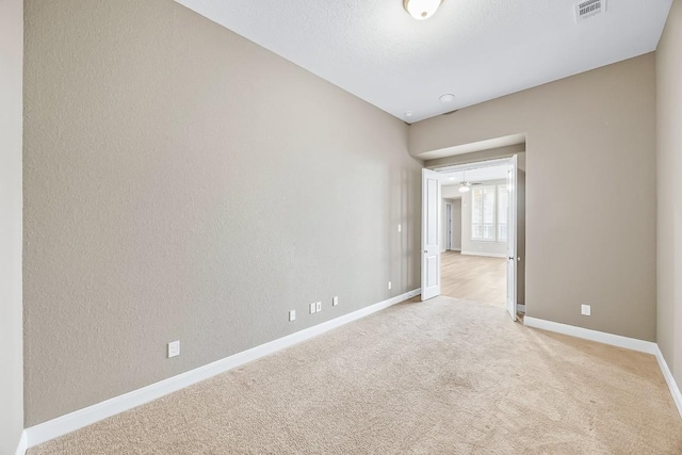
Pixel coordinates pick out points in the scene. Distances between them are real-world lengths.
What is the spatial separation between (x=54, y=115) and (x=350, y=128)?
116 inches

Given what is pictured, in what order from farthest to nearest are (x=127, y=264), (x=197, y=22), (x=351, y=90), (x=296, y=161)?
1. (x=351, y=90)
2. (x=296, y=161)
3. (x=197, y=22)
4. (x=127, y=264)

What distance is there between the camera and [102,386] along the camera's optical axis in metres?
1.92

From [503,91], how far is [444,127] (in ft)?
3.07

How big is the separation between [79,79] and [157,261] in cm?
134

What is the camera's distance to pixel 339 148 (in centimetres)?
368

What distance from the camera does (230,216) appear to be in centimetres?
260

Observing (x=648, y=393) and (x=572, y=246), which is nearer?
(x=648, y=393)

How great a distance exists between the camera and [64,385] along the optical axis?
70.0 inches

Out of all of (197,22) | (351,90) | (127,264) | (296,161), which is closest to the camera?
(127,264)

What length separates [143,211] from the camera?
210cm

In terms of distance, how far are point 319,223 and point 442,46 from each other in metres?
2.30

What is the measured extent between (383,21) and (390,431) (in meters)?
3.24

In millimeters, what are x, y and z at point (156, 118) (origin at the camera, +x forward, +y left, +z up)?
(2166, 1462, 860)

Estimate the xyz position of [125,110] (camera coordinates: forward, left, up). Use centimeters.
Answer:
(202, 159, 87)

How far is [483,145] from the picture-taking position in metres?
4.30

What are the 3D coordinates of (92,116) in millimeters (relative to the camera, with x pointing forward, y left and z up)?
(1886, 1713, 763)

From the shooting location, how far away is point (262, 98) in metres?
2.84

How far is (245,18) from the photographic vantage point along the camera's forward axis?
2432mm

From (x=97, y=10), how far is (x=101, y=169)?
1113 millimetres

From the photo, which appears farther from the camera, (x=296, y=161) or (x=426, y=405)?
(x=296, y=161)

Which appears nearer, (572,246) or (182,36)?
(182,36)

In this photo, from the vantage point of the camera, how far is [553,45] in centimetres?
275
